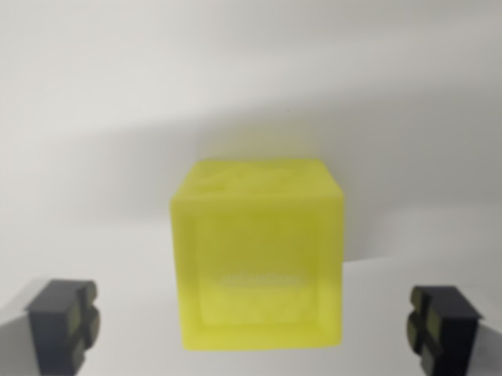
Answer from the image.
What width must the gripper clear to close on the yellow cube in inches?
About 2.1 inches.
